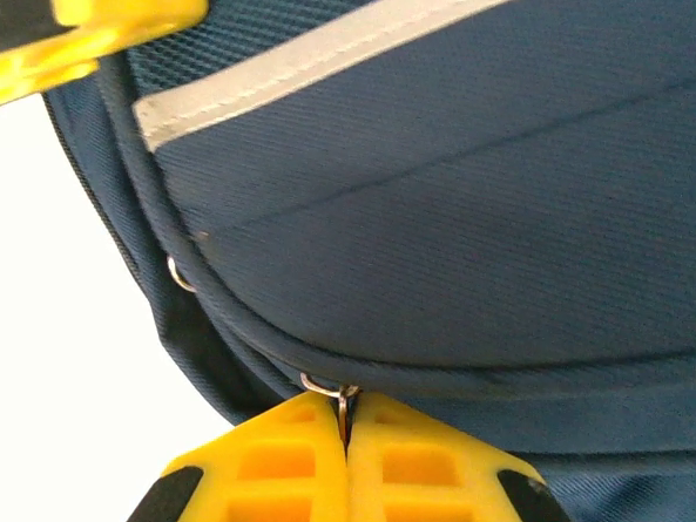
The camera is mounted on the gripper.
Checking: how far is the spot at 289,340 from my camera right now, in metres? Roughly 0.088 metres
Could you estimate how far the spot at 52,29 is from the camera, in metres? Roughly 0.063 metres
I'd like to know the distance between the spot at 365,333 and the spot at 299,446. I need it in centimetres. Roughly 2.3 centimetres
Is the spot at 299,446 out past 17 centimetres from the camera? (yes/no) No
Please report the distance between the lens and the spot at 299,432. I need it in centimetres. Roughly 7.4 centimetres
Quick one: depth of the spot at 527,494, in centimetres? Roughly 5.8 centimetres
